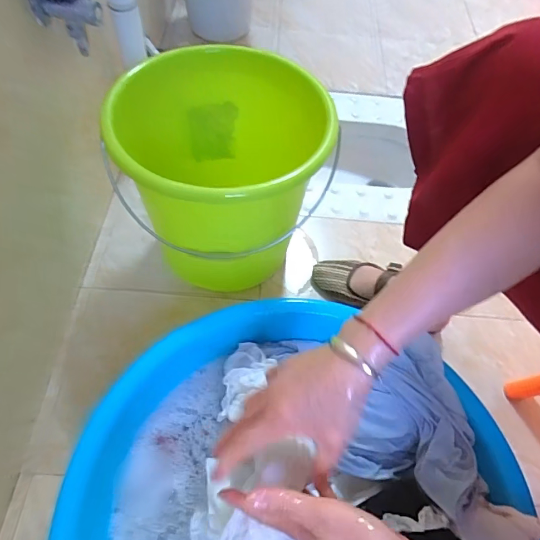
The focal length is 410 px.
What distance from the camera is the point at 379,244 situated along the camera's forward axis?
2.760 feet

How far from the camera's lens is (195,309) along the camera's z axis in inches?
29.36

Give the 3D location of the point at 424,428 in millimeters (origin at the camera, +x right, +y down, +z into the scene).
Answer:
(174, 178, 466)

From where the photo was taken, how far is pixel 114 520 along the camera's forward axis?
471 mm

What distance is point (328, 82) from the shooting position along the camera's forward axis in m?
1.102

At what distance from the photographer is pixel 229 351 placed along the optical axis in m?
0.575

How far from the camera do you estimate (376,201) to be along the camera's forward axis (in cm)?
91.1

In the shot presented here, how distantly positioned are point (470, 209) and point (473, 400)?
0.924 ft

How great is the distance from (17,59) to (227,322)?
433mm

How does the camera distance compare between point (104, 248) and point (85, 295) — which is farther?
point (104, 248)

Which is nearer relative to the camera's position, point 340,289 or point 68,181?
point 68,181

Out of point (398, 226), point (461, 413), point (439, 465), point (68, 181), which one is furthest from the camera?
point (398, 226)

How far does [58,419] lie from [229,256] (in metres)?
0.354

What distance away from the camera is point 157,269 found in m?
0.760

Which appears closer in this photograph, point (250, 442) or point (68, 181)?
point (250, 442)

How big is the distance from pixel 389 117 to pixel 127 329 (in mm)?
841

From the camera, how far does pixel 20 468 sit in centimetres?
59.2

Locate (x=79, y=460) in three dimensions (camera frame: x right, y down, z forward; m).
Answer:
(-0.214, 0.213, 0.464)

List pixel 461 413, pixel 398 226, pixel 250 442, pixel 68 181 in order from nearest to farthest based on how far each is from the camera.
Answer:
pixel 250 442, pixel 461 413, pixel 68 181, pixel 398 226

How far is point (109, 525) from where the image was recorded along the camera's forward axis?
467 mm

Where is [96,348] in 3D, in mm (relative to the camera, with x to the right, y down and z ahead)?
(-281, 127, 669)

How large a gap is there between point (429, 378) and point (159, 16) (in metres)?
1.129

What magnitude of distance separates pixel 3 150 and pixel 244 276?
0.401 metres
